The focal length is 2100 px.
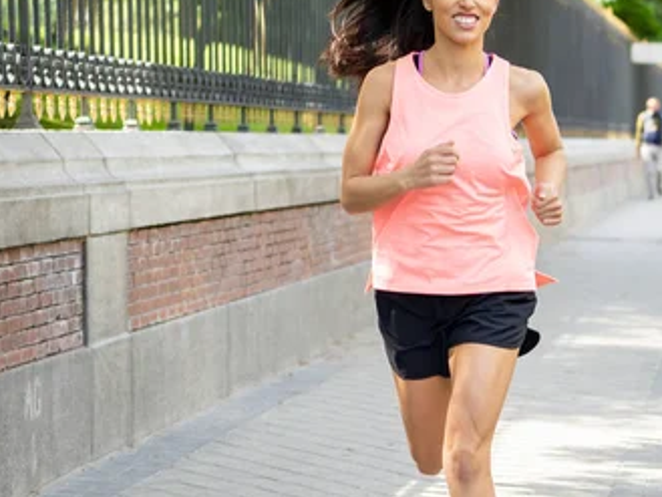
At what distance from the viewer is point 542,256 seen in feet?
67.9

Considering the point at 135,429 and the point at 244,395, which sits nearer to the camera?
the point at 135,429

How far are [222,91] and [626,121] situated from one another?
27.5 metres

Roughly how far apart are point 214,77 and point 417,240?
5626mm

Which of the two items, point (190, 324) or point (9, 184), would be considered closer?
point (9, 184)

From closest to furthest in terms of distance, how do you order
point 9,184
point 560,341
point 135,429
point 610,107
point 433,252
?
point 433,252 → point 9,184 → point 135,429 → point 560,341 → point 610,107

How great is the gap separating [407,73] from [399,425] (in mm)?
4031

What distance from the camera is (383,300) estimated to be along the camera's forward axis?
5082 mm

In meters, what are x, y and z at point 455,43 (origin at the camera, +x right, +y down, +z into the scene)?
(0.30, -0.49, 4.98)

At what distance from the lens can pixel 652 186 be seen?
3719 centimetres

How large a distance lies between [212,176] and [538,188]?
4.59 metres

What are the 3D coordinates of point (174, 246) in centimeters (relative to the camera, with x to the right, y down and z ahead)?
(-65, -1, 881)

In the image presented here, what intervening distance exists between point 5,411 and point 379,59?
1.92m

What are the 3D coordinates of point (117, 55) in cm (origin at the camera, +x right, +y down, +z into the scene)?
(-92, -83, 905)

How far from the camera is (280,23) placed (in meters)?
11.7

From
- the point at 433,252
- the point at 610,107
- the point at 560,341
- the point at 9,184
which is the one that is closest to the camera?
the point at 433,252

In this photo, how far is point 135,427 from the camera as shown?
8.09 m

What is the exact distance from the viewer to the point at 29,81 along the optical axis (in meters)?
7.88

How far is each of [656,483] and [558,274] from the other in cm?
1108

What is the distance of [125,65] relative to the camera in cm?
915

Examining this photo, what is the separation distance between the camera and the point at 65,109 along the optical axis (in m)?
8.43

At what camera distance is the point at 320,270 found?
38.7ft

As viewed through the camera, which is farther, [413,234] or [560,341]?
[560,341]
